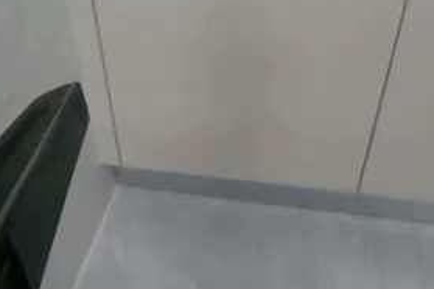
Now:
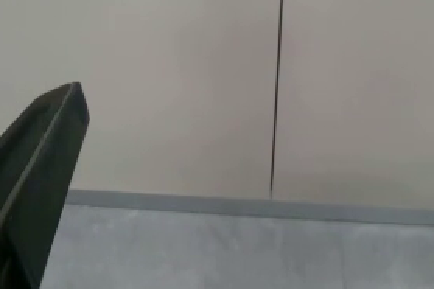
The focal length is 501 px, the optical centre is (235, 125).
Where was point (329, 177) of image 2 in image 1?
[416, 175]
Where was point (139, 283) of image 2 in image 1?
[225, 265]
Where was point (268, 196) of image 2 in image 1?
[356, 190]
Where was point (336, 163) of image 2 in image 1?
[426, 162]
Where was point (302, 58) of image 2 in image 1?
[415, 58]
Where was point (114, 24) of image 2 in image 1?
[248, 15]
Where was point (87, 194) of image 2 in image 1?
[174, 181]
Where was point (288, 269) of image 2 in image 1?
[366, 262]
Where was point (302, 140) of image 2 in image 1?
[399, 137]
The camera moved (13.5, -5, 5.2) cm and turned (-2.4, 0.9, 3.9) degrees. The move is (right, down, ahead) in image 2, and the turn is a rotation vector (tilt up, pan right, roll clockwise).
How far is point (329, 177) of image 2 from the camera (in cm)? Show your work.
Match in image 1: (416, 175)
Lens distortion: small
With the camera's turn undone = (416, 175) rotated by (2.4, -0.9, -3.9) degrees = (409, 142)
Shift in x = 409 - 329 = 80 px
Pixels from centre = 409 - 235 = 174 px
Depth = (focal length × move right - pixels from centre × move ahead) / shift = (501 × 13.5 - 174 × 5.2) / 80 = (6763.5 - 904.8) / 80 = 5858.7 / 80 = 73.2 cm
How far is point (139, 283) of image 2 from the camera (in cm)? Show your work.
Match in image 1: (225, 265)
Lens distortion: small
With the camera's turn undone = (225, 265) rotated by (2.4, -0.9, -3.9) degrees = (226, 243)
Shift in x = 226 - 139 = 87 px
Pixels from centre = 226 - 235 = -9 px
Depth = (focal length × move right - pixels from centre × move ahead) / shift = (501 × 13.5 - (-9) × 5.2) / 87 = (6763.5 - (-46.8)) / 87 = 6810.3 / 87 = 78.3 cm
